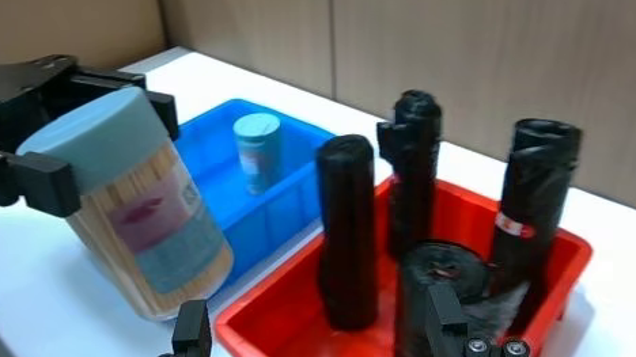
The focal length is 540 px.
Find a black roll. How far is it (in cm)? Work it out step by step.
Position in the image: (345, 168)
Endpoints: (325, 232), (374, 231)
Span in the image = sqrt((374 - 325)^2 + (232 - 231)^2) = 49 px
Real span: about 3.5 cm
Distance = focal length * real span / span in the image = 540 * 3.5 / 49 = 38.6 cm
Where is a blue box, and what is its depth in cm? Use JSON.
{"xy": [258, 223], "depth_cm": 48.7}
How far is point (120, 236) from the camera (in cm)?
18.8
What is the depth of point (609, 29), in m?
0.489
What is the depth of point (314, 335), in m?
0.430
